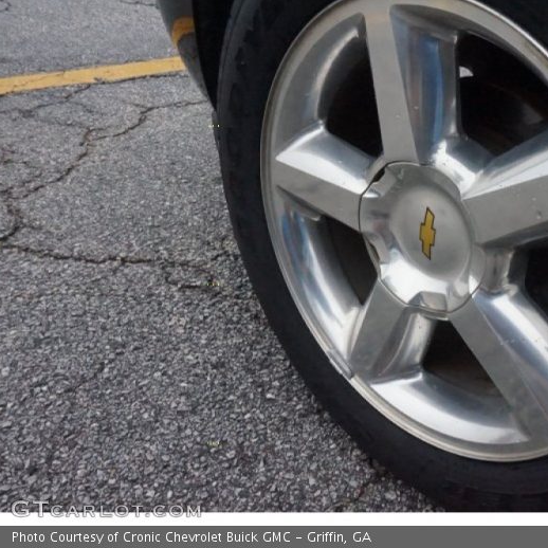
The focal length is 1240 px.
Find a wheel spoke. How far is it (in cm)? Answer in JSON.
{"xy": [411, 81], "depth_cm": 137.3}
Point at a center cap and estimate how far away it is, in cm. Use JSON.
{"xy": [421, 237], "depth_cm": 144.6}
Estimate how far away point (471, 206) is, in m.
1.354
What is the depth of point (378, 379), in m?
1.516
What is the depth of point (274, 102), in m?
1.485
